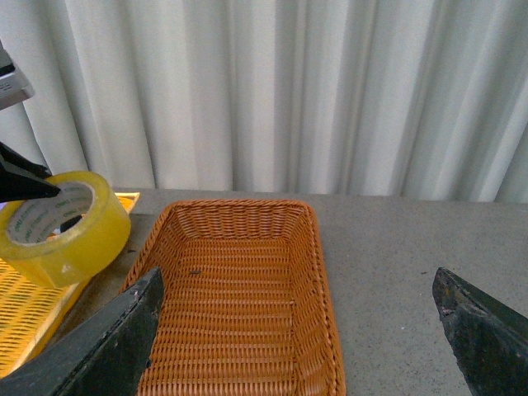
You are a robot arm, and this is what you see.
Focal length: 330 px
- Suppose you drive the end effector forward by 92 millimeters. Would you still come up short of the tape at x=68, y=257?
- Yes.
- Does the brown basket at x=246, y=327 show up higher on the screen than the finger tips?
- No.
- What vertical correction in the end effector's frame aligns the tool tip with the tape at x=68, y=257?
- Down by 109 millimeters.
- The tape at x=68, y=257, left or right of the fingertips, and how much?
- Left by 173 millimeters.
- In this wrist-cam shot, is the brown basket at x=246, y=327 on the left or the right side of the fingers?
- Left.
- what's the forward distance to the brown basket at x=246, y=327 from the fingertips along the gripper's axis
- Approximately 194 millimeters.
